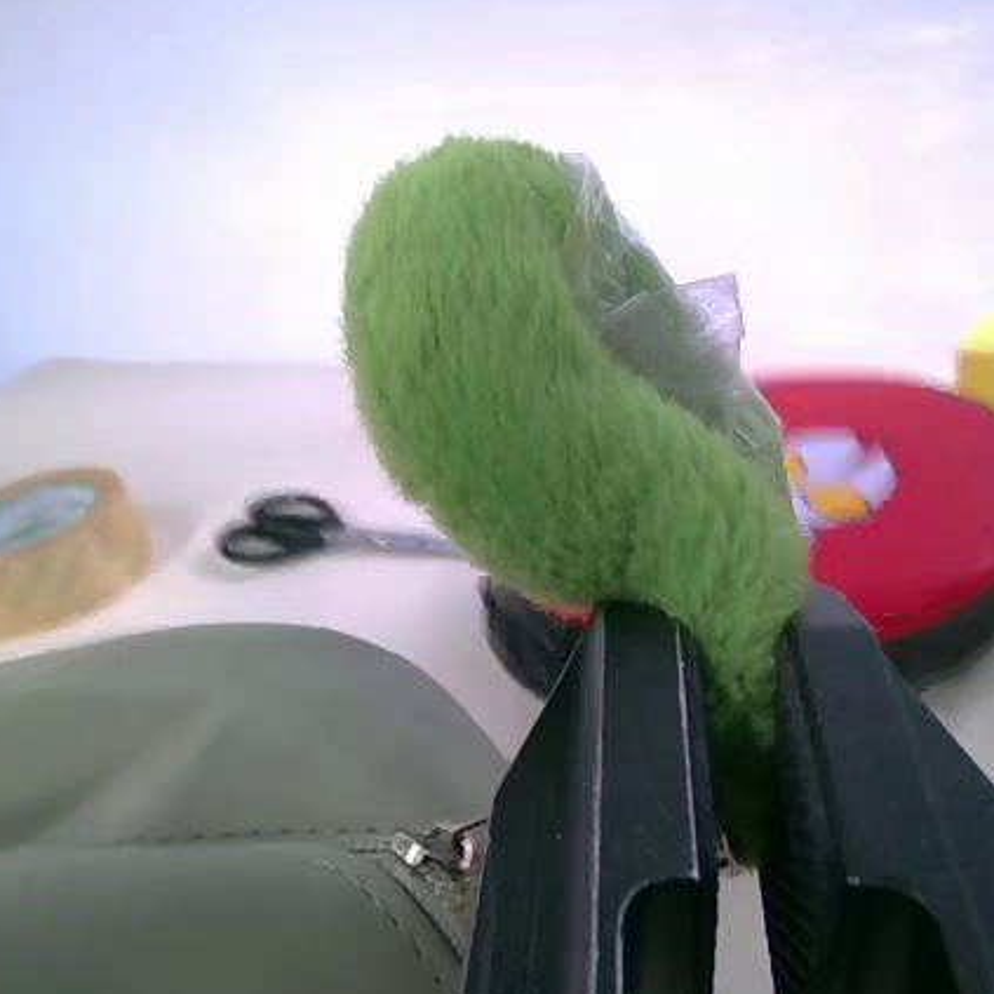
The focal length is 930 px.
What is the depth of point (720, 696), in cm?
7.7
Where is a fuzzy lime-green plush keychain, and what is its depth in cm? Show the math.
Pixel: (551, 419)
Endpoints: (384, 179), (774, 705)
Span in pixels = sqrt((774 - 384)**2 + (705 - 179)**2) = 655 px
Physical span ~ 5.8 cm
Depth = focal length * physical span / span in pixels = 930 * 5.8 / 655 = 8.2 cm
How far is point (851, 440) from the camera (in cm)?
41.2
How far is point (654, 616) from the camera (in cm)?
7.9
